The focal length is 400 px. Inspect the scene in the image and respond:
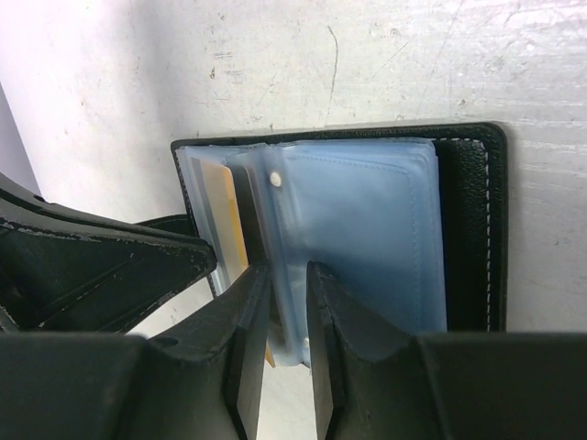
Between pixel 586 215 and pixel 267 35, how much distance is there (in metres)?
0.105

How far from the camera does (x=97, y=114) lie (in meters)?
0.277

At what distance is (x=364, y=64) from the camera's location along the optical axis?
109 millimetres

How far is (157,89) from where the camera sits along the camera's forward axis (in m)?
0.200

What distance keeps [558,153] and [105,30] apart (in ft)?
0.762

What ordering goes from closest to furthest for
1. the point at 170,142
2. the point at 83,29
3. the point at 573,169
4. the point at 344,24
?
1. the point at 573,169
2. the point at 344,24
3. the point at 170,142
4. the point at 83,29

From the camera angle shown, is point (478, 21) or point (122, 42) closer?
point (478, 21)

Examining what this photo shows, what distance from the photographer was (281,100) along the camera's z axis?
0.452ft

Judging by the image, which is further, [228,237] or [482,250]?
[228,237]

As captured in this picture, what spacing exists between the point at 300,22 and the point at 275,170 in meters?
0.049

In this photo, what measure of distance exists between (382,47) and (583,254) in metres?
0.069

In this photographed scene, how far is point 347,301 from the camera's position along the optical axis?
10.1cm

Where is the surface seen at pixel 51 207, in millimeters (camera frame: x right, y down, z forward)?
(-106, -5, 174)

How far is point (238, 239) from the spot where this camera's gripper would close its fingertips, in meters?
0.030

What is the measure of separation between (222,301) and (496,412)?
79 mm

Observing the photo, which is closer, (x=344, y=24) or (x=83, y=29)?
(x=344, y=24)

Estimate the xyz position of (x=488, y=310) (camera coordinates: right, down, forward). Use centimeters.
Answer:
(4.9, 2.3, 10.0)

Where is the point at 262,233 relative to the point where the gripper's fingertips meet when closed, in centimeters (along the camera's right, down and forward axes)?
(-0.9, -1.3, 0.5)

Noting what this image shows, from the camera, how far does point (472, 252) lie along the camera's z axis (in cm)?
9.8

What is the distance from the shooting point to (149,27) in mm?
185

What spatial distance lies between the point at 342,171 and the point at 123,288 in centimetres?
11.7

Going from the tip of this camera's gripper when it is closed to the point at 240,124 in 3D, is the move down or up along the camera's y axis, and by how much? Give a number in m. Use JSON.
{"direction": "up", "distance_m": 0.056}

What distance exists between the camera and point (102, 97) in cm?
26.0

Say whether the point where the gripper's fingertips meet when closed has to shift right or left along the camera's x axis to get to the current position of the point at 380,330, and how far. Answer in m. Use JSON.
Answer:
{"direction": "right", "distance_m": 0.020}

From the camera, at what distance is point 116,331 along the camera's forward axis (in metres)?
0.176

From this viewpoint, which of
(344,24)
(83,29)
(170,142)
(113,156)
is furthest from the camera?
(113,156)

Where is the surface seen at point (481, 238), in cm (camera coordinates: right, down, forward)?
(4.5, 0.5, 9.6)
